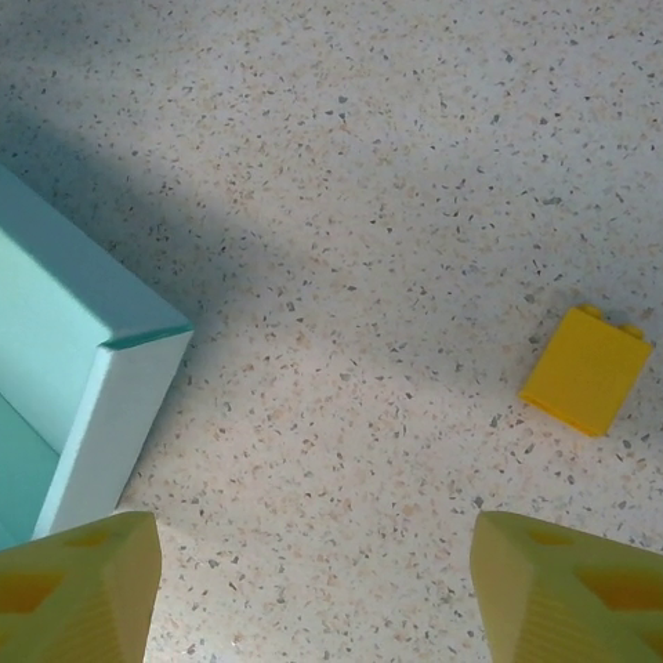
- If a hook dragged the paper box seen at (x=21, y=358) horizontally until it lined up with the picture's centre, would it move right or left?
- Right
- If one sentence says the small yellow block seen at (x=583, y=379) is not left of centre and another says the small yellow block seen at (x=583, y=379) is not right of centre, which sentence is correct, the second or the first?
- The first
